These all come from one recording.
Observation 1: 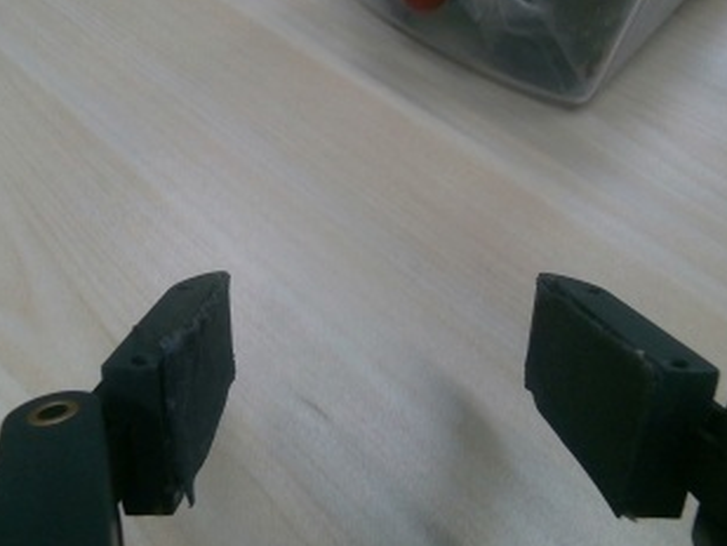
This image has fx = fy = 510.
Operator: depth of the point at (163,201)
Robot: 6 inches
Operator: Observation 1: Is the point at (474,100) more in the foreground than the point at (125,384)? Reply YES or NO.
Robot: NO
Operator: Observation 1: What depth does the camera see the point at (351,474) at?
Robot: 4 inches
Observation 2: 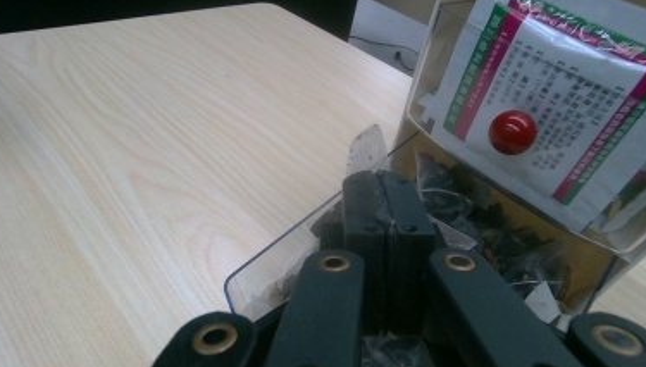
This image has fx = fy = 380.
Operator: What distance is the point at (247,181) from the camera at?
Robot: 12 inches
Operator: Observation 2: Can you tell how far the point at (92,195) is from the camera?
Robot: 11 inches
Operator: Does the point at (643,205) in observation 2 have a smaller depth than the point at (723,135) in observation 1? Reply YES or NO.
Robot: YES
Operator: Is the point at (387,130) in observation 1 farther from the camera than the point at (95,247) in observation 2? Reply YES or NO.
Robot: NO
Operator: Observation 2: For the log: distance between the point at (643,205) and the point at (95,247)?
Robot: 11 inches
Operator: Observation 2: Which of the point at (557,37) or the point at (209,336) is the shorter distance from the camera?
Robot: the point at (209,336)
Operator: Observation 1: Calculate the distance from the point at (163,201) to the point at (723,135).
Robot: 8 inches
